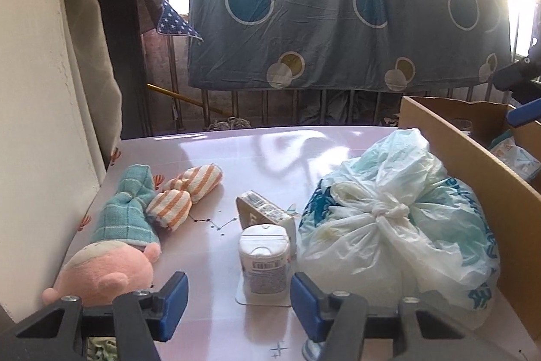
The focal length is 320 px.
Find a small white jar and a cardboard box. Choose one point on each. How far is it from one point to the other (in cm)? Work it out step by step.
Small white jar: at (265, 260), depth ≈ 26.2 cm
Cardboard box: at (494, 186), depth ≈ 26.2 cm
Difference in the image plane ≈ 25.9 cm
Depth difference = 26.2 − 26.2 = 0.0 cm
Straight-line distance = √(difference in the image plane² + depth difference²) = √(25.9² + 0.0²) = 25.9 cm
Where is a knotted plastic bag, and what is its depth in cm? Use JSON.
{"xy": [391, 220], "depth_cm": 25.0}
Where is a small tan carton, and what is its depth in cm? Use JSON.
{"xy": [267, 209], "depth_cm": 32.1}
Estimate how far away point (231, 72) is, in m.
1.389
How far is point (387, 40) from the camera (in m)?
1.231
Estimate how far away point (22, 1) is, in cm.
24.4
